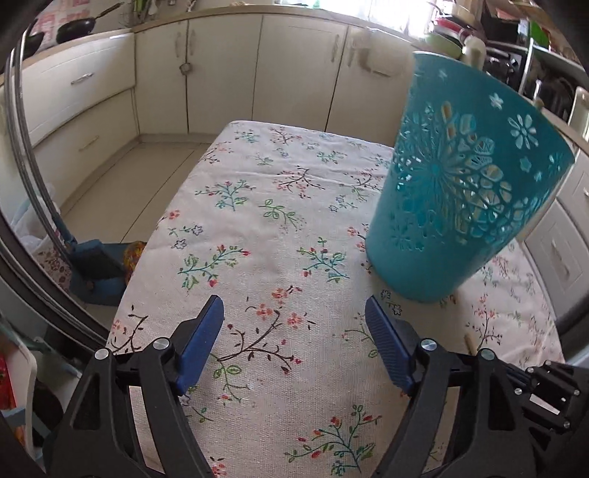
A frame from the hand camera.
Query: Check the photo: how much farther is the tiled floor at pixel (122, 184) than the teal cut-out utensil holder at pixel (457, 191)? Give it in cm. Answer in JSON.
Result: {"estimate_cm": 74.4}
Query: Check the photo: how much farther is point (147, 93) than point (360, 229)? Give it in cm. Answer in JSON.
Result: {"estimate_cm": 65.1}
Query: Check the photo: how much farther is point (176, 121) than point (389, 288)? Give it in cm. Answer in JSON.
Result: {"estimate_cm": 84.3}
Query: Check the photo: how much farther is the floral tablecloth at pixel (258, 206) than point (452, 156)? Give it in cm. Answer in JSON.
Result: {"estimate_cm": 11.6}
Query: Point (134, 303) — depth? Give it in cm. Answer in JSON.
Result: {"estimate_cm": 11.8}
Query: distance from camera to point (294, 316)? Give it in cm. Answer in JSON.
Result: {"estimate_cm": 13.7}
